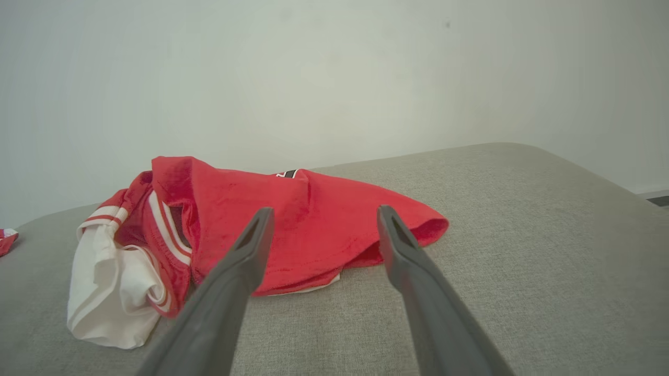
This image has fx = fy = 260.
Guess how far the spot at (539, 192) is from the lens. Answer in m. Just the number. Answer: 0.299
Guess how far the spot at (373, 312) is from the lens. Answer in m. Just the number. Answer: 0.200
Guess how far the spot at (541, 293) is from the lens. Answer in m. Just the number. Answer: 0.190
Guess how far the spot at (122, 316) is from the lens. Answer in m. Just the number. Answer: 0.197
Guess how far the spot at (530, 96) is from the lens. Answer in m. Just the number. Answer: 0.568
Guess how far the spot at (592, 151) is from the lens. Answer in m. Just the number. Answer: 0.622
